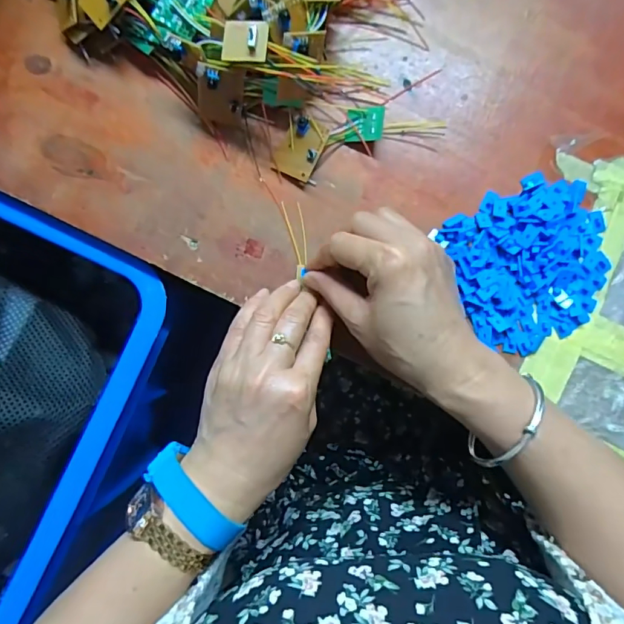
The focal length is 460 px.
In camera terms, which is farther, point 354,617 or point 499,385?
point 499,385

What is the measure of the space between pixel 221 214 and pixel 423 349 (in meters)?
0.182

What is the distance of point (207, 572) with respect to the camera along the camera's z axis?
0.284m

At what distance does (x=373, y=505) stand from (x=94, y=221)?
300 mm

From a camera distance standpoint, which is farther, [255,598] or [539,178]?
[539,178]

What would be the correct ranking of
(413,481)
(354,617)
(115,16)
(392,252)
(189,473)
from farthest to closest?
1. (413,481)
2. (115,16)
3. (189,473)
4. (392,252)
5. (354,617)

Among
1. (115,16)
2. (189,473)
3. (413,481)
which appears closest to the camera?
(189,473)

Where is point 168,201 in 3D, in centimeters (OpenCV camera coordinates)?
(-10.8, -8.3, 34.6)

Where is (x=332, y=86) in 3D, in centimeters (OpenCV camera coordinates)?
(1.5, -16.9, 34.6)

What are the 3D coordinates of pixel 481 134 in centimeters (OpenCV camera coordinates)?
(12.8, -13.4, 34.9)

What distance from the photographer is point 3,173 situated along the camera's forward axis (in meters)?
0.353

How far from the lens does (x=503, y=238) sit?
335 millimetres

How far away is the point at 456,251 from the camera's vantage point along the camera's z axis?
1.104ft

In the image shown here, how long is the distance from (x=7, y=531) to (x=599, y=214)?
516mm

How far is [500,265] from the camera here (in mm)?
338

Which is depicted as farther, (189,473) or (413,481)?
(413,481)

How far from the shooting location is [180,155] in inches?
13.70

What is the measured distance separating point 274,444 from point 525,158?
27.7cm

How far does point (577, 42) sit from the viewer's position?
0.352 m

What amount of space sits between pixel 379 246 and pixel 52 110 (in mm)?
277

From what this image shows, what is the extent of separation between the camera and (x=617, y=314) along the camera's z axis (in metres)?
0.339

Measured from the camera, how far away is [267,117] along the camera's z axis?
0.344 m

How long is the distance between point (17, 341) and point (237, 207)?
0.760 feet
